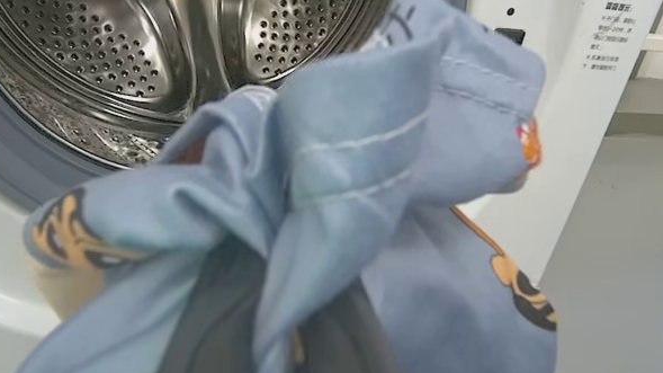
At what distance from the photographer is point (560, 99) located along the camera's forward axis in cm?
37.0

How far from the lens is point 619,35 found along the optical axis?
0.355m

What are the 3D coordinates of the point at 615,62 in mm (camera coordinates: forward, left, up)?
(368, -189, 82)

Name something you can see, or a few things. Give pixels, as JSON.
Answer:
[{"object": "clothes", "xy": [340, 196]}]

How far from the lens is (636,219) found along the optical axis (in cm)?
106.3

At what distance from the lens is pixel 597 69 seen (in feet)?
1.200

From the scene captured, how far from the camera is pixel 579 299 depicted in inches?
34.00

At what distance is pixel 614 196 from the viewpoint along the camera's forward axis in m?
1.116

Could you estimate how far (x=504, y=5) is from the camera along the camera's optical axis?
339 mm

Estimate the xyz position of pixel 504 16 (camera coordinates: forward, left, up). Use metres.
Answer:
(0.344, -0.111, 0.108)

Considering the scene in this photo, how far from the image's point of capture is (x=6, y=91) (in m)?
0.334
